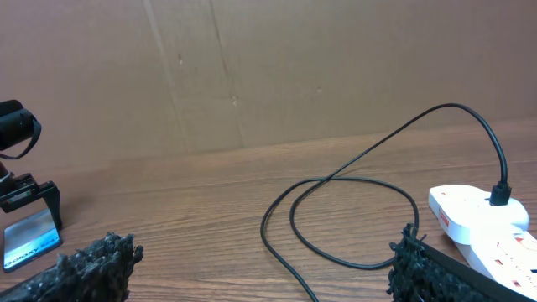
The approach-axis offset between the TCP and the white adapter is 5.3 inches.
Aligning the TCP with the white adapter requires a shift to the right.
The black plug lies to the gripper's right.
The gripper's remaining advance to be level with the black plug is 5.9 inches.
